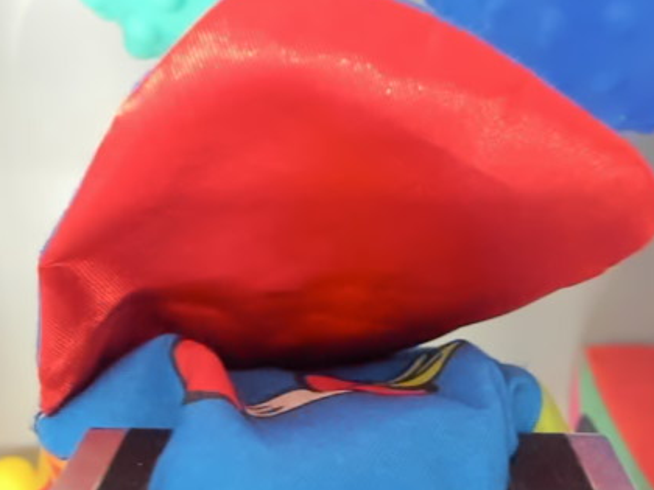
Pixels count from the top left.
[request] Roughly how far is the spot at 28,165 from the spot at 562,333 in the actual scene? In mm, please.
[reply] 175 mm
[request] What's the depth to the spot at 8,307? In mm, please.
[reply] 259 mm
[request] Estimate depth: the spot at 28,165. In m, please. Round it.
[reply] 0.25 m
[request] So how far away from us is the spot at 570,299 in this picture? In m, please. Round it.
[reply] 0.25 m
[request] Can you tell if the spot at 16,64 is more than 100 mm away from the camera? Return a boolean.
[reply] true
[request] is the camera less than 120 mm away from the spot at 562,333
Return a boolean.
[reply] false
